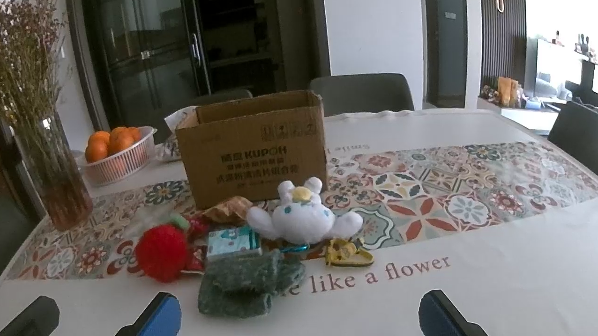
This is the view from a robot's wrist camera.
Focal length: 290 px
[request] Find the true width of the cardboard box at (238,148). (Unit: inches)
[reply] Somewhere near 8.9 in.
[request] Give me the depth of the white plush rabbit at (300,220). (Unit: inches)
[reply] The white plush rabbit at (300,220) sits about 14.1 in away.
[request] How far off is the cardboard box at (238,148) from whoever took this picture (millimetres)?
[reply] Close to 429 mm.
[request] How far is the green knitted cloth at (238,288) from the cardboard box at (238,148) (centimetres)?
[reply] The distance is about 22.4 cm.
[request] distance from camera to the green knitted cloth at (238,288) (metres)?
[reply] It's about 0.296 m away.
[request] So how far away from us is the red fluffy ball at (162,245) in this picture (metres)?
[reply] Estimated at 0.330 m.
